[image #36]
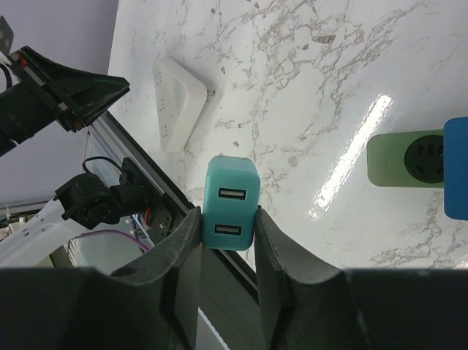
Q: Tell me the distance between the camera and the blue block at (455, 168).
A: Looks like 16cm.
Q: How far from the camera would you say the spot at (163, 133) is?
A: 46cm.
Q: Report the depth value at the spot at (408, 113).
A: 25cm, roughly.
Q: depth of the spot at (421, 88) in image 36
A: It's roughly 24cm from the lens.
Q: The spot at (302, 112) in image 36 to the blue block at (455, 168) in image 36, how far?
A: ~18cm
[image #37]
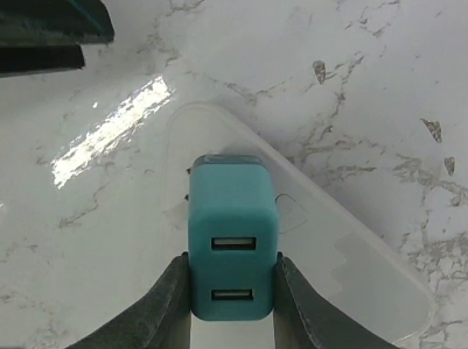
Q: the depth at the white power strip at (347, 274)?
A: About 22cm from the camera.
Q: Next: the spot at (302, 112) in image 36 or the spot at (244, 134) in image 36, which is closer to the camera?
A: The spot at (302, 112) in image 36 is nearer the lens.
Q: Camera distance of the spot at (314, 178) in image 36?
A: Looks like 32cm.
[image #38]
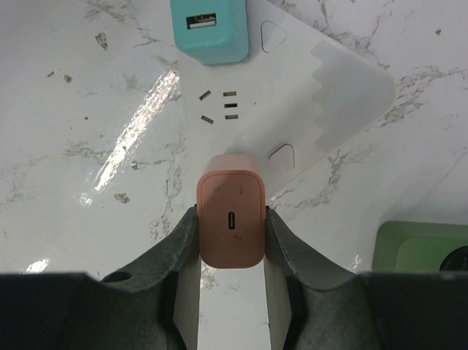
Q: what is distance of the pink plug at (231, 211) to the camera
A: The camera is 13cm from the pink plug at (231, 211).
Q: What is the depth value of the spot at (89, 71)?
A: Close to 20cm.
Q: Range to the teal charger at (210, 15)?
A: About 12cm from the camera.
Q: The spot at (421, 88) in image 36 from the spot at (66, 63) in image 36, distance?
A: Straight line: 68cm.
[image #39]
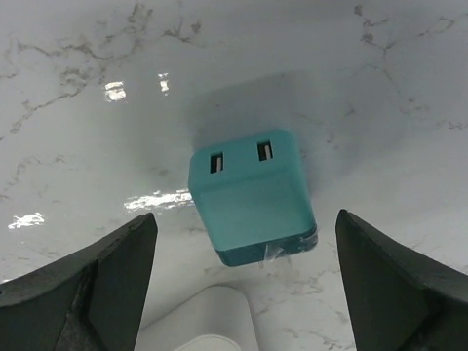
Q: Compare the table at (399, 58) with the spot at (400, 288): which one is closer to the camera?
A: Should be the spot at (400, 288).
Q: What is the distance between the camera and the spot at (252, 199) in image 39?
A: Close to 13cm.
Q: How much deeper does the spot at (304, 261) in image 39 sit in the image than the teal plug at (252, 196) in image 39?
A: My estimate is 6cm.
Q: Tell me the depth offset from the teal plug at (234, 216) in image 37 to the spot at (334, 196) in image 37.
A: The gap is 9cm.
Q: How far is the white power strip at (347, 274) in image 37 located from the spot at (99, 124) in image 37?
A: approx 14cm
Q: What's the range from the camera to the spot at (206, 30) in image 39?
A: The spot at (206, 30) in image 39 sits about 12cm away.
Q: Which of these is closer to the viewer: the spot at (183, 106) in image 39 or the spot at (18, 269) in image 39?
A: The nearer one is the spot at (183, 106) in image 39.
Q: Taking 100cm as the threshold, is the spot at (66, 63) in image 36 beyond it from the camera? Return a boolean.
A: False
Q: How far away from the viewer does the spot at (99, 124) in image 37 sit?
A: Roughly 21cm.
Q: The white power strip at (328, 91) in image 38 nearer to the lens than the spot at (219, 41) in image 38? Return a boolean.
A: False
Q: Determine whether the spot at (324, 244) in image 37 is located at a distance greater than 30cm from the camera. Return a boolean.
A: False
